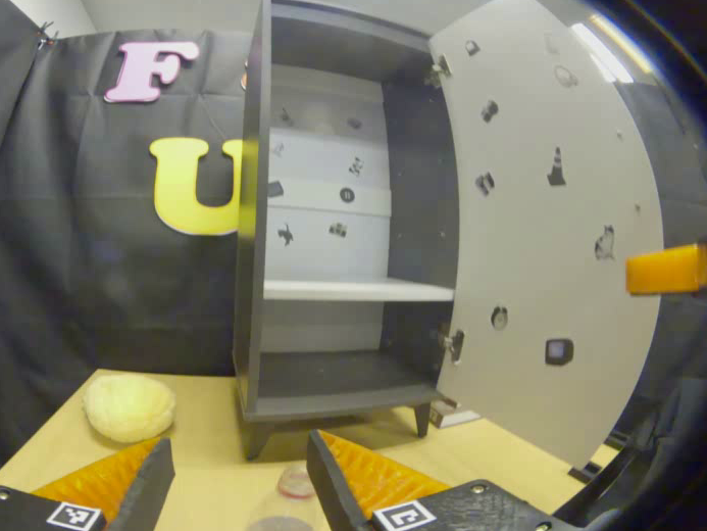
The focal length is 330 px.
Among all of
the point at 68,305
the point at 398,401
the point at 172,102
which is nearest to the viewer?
the point at 398,401

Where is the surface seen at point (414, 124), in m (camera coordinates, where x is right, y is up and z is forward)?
(0.184, 0.400, 0.763)

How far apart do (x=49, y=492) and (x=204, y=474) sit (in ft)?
1.645

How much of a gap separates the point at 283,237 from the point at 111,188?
54.3cm

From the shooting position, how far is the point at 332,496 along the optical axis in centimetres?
9.2

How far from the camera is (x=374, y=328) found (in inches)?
33.24

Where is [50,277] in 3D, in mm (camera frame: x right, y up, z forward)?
(-832, -29, 620)

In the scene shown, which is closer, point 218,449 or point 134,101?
point 218,449

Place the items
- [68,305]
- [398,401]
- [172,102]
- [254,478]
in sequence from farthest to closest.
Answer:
[172,102]
[68,305]
[398,401]
[254,478]

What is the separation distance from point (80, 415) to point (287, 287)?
57.8cm

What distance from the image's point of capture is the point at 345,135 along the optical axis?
83.1cm

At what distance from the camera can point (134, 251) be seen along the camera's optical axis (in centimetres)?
74.8

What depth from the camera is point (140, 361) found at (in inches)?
29.77

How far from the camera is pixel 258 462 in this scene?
0.483 m

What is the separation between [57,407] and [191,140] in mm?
1079

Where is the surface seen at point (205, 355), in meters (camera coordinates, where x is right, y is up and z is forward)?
(-0.412, -0.300, 0.832)

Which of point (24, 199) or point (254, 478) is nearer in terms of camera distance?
point (254, 478)

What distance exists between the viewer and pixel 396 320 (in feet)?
2.604

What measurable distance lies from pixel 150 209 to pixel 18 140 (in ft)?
1.873

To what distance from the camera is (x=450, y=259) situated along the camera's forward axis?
25.70 inches

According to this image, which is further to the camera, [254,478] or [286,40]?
[286,40]

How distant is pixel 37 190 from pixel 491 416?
1.266 m

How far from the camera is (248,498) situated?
375 millimetres
